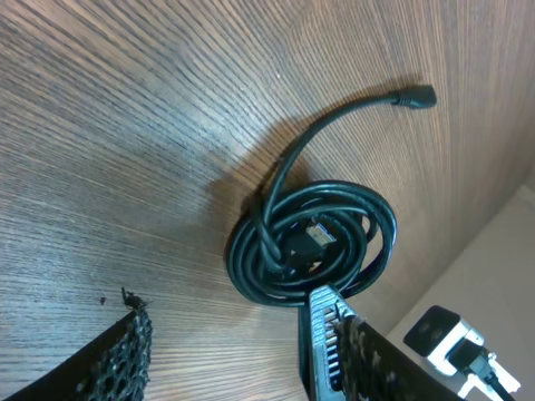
How far forward along the gripper's axis does the black plug at pixel x=417, y=96 sit relative to the gripper's fingertips, in cm? Return JSON.
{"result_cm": 18.4}

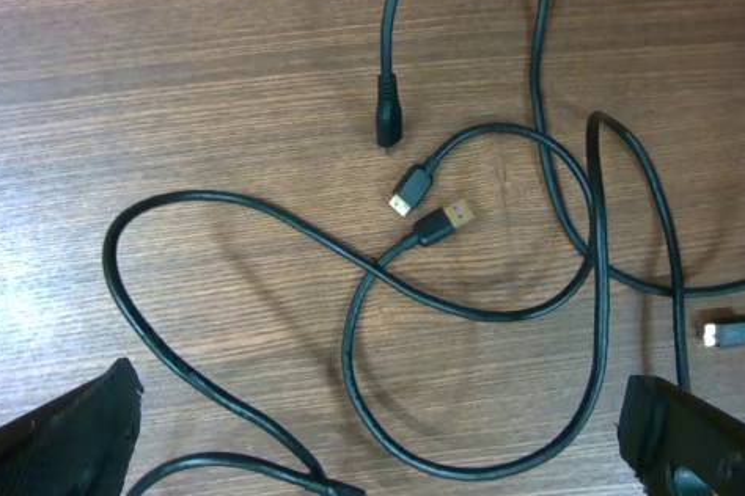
How far forward along the gripper's axis does the small plug at pixel x=733, y=333 sit relative to the gripper's fingertips, in cm? Return JSON.
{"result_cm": 15.4}

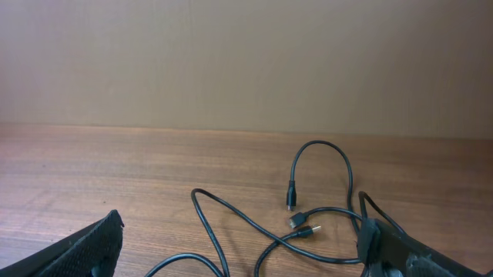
How far forward along the gripper's axis does the small plug at pixel x=291, y=191 sit relative to the gripper's fingertips, in cm? Return JSON.
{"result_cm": 23.9}

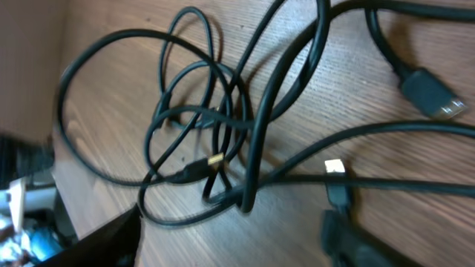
How far forward along the gripper's axis does the black plug at pixel x=431, y=96 sit relative to the gripper's fingertips, in cm? Return JSON.
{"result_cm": 4.3}

